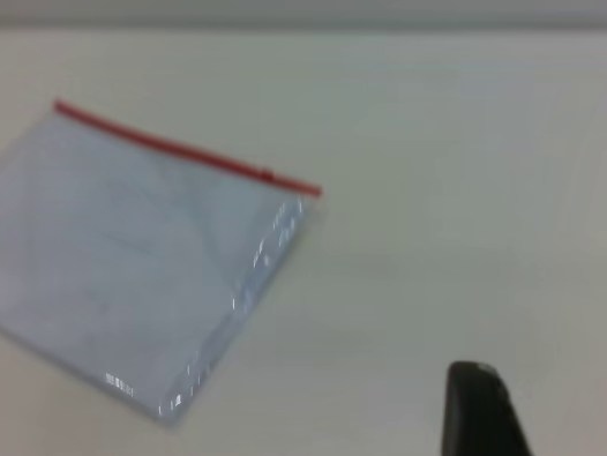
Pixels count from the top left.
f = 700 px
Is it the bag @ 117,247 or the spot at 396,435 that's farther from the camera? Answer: The bag @ 117,247
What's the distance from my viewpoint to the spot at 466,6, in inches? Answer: 29.7 inches
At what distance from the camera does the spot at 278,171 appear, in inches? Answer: 26.1 inches
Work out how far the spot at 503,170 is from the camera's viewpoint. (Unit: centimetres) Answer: 64.3 centimetres
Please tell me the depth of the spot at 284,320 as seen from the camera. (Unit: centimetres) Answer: 56.9 centimetres
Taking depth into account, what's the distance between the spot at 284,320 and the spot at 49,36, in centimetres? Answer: 47.5 centimetres
